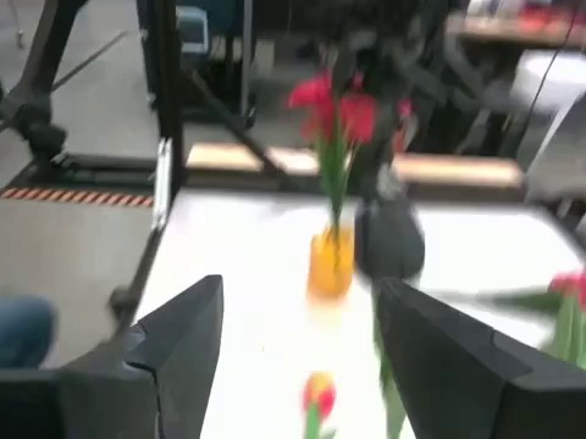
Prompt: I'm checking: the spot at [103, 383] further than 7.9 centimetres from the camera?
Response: No

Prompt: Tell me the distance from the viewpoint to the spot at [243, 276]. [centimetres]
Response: It's roughly 58.6 centimetres from the lens.

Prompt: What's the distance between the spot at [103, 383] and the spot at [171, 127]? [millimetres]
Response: About 672 millimetres.

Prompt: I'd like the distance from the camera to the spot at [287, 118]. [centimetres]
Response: 304.4 centimetres.

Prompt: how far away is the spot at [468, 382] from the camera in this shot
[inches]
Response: Looks like 2.7 inches.

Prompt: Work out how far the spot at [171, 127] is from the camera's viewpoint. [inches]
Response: Somewhere near 26.0 inches.

